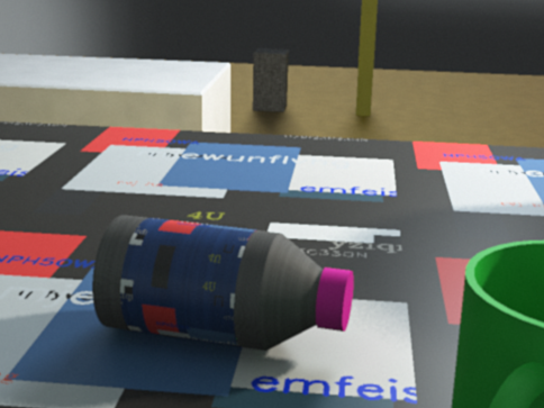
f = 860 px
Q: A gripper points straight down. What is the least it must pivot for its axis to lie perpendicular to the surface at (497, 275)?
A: 90 deg
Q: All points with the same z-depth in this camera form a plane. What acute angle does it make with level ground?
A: 71 deg
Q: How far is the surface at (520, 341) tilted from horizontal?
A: 90 deg
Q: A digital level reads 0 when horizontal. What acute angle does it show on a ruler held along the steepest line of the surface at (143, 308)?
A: 81 deg
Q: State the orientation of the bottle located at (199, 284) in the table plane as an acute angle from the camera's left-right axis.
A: 15 deg
